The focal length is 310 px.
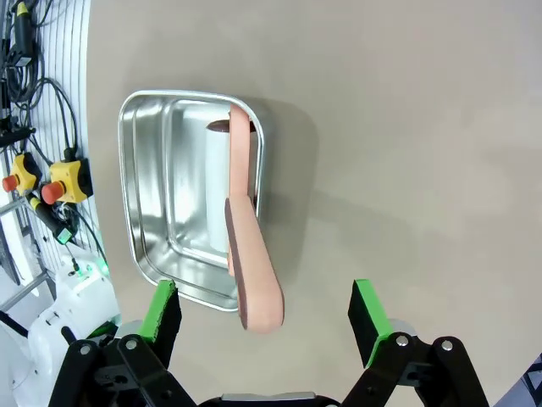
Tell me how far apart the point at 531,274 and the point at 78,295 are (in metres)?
0.78

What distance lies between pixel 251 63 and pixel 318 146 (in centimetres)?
8.7

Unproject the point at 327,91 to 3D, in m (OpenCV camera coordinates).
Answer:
(0.042, -0.088, 0.219)

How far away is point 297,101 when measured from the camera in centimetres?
22.9

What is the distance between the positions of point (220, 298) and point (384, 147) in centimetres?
19.2

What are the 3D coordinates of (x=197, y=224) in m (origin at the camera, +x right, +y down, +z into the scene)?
(-0.076, 0.016, 0.308)

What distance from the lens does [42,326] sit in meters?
0.48

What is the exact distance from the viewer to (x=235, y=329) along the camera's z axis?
35.5 cm

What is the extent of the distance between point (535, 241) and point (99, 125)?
0.46 metres

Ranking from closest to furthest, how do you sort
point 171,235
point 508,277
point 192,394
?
point 508,277 → point 171,235 → point 192,394

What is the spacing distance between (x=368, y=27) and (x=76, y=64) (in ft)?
1.75

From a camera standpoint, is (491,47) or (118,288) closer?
(491,47)

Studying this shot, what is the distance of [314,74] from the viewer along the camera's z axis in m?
0.22

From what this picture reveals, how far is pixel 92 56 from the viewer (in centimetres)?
27.1

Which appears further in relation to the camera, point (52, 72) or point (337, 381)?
point (52, 72)

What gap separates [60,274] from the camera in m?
0.63

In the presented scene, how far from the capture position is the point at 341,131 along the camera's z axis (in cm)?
22.8

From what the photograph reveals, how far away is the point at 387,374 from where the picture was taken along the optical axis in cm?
7.8

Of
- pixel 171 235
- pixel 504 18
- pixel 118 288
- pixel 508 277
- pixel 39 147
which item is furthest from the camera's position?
pixel 39 147

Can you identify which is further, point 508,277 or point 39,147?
point 39,147

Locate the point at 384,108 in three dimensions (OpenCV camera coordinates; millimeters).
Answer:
(83, -74, 211)

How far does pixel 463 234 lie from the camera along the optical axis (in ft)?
0.74

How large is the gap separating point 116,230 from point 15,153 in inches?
22.31
